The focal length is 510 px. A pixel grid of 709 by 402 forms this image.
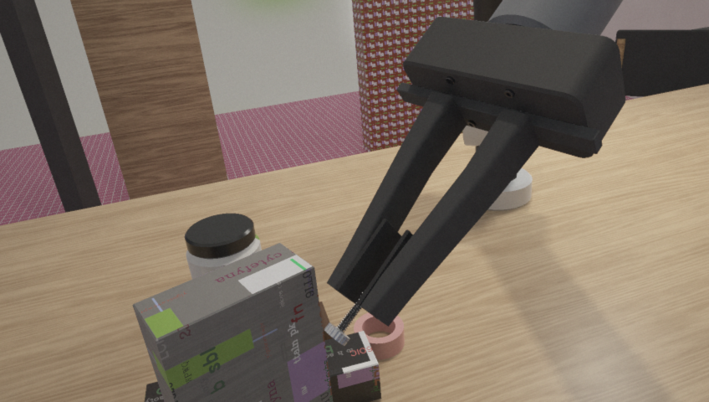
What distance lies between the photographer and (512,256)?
610 mm

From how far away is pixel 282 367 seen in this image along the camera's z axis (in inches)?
11.73

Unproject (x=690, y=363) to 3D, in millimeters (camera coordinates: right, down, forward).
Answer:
(288, 139, 438)

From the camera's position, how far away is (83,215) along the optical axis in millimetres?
822

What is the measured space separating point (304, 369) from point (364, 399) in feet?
0.450

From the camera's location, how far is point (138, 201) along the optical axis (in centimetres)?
85.6

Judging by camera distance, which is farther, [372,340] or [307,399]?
[372,340]

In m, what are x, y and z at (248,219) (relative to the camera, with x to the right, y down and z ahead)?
(-0.097, 0.016, 0.467)

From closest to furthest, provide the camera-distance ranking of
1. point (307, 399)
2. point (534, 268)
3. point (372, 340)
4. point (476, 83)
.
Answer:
point (476, 83) < point (307, 399) < point (372, 340) < point (534, 268)

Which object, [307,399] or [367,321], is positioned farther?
[367,321]

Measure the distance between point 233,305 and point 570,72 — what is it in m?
0.194

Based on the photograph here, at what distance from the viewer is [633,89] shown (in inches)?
76.22

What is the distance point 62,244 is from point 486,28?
702 mm

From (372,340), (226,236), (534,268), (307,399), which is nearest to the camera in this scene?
(307,399)

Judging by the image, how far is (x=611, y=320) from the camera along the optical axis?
0.495 meters

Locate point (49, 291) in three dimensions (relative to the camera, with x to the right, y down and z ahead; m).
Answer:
(-0.374, 0.110, 0.627)

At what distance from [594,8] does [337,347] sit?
1.036 feet

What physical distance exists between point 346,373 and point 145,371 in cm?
20.8

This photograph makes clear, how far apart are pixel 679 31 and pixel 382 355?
73.65 inches

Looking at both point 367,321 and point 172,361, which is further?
point 367,321

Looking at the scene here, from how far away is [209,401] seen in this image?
27.3 centimetres

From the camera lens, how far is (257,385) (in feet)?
0.953

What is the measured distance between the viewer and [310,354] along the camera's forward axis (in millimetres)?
309
